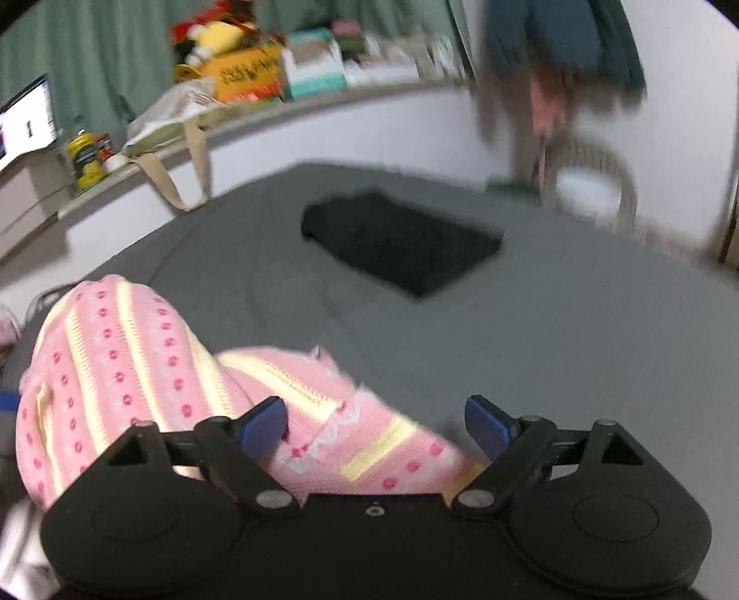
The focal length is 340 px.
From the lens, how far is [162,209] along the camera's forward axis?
595 millimetres

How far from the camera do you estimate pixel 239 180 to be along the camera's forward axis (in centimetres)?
69.0

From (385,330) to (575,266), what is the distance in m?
0.20

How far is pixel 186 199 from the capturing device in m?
0.62

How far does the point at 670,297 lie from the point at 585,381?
15.6 cm

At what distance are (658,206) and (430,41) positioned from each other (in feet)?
3.57

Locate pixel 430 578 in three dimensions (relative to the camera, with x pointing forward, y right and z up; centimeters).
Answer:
(4.2, 0.8, -3.9)

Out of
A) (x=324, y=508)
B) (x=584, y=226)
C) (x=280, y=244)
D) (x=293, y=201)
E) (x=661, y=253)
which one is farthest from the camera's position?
(x=293, y=201)

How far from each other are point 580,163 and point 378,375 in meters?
1.41

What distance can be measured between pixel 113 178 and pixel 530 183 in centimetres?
137.5

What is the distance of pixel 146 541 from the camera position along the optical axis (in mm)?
41

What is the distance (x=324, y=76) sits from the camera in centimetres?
76.3

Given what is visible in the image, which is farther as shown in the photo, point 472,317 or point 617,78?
point 617,78

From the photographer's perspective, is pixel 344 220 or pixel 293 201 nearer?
pixel 344 220

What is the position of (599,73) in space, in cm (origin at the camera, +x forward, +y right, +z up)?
(74.5, 74.7, 83.6)

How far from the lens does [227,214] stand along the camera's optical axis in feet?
1.89

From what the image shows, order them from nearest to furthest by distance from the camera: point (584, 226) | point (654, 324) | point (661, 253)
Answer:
point (654, 324) → point (661, 253) → point (584, 226)

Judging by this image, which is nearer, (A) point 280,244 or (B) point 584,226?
(B) point 584,226

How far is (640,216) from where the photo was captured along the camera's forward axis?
1.10 metres

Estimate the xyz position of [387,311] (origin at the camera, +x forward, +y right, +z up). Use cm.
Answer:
(29.7, 0.9, 0.9)

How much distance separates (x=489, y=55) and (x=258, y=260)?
930 millimetres

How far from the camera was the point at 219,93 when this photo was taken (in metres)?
0.79

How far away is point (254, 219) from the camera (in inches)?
20.72
